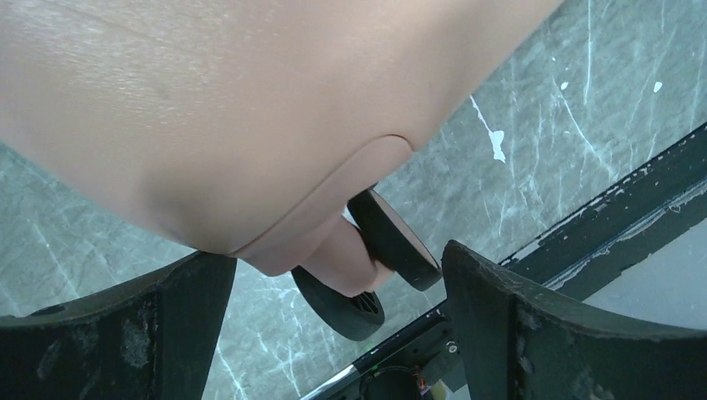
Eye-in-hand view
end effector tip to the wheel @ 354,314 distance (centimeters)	3.6
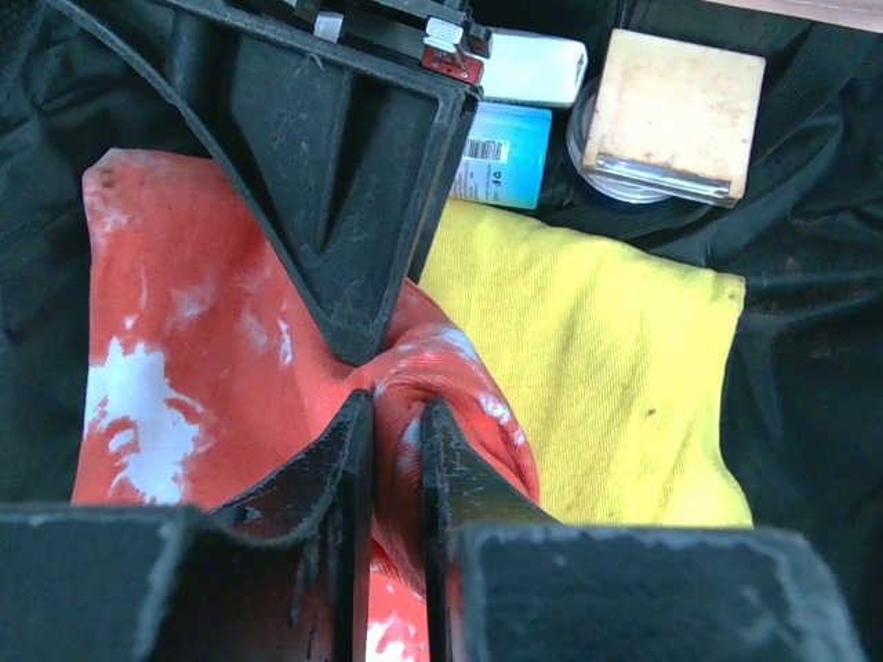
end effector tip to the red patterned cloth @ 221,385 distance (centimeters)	14.6
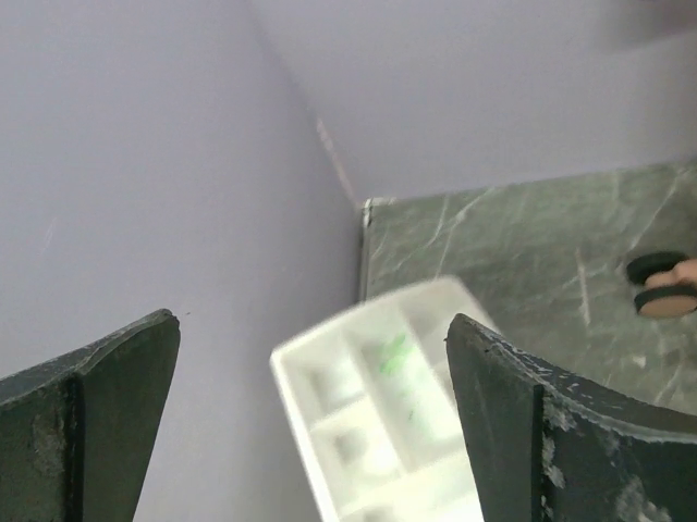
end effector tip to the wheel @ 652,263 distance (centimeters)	43.4
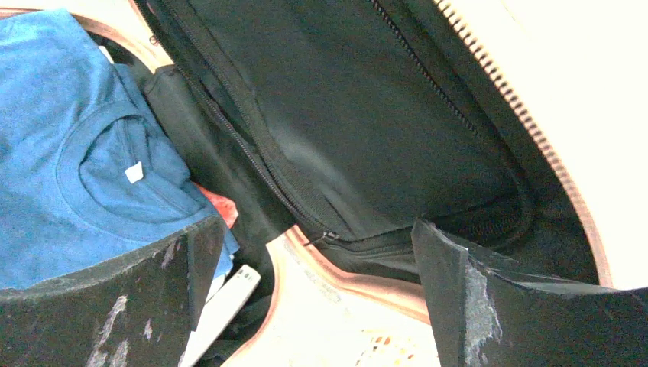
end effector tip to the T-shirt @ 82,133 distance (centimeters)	29.1
